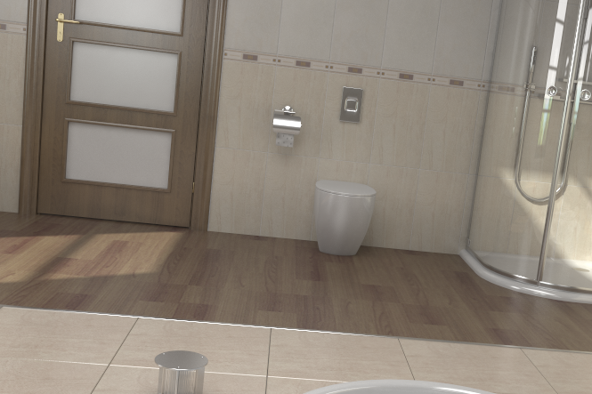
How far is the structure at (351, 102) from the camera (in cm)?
462.7
